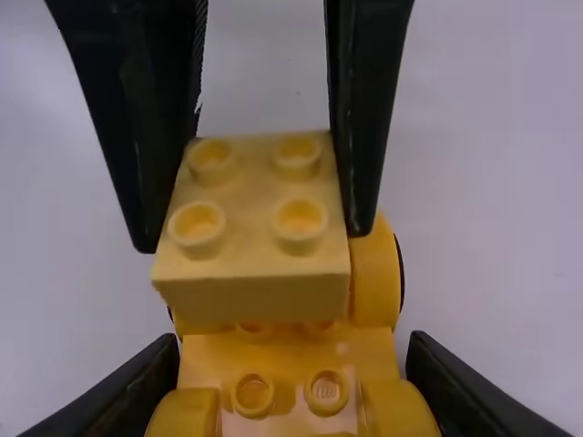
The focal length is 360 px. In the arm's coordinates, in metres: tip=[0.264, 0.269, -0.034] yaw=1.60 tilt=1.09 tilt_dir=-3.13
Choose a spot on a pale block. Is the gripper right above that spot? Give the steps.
Pale block: pixel (250, 205)
Going straight down, the gripper lands at: (295, 353)
Gap right in the picture ≈ -0.009 m
Gap up in the picture ≈ 0.015 m
Picture right, in the arm's axes = (cos(yaw), sin(yaw)) = (cos(1.60), sin(1.60)) = (-0.029, 1.000)
Picture up, in the arm's axes = (-sin(yaw), cos(yaw)) = (-1.000, -0.029)
Move = gap right × picture right + gap up × picture up = -0.009 × (-0.029, 1.000) + 0.015 × (-1.000, -0.029) = (-0.015, -0.009) m
New position = tip + move = (0.264, 0.269) + (-0.015, -0.009) = (0.249, 0.260) m
Length of the move = √((-0.015)² + (-0.009)²) = 0.017 m
Lined up (within 0.02 m)? 0.017 < 0.02, so yes
